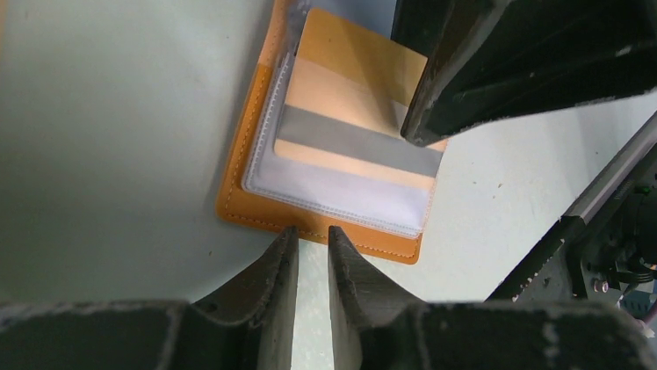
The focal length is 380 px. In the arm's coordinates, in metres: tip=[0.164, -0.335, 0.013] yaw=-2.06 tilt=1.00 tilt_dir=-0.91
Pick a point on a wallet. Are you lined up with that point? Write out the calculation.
Wallet: at (325, 170)
Where the gripper would land if lowered straight down: (307, 233)
Gap right in the picture: about 0.006 m
Gap up in the picture: about 0.026 m
Picture right, in the arm's axes = (cos(yaw), sin(yaw)) = (cos(-2.06), sin(-2.06)) = (-0.470, -0.883)
Picture up, in the arm's axes = (-sin(yaw), cos(yaw)) = (0.883, -0.470)
Move = gap right * picture right + gap up * picture up = 0.006 * (-0.470, -0.883) + 0.026 * (0.883, -0.470) = (0.020, -0.018) m
Target = tip + move = (0.164, -0.335) + (0.020, -0.018) = (0.184, -0.353) m
Distance to move = sqrt(0.020^2 + (-0.018)^2) = 0.027 m
Lined up (within 0.02 m)? 0.027 >= 0.02, so no
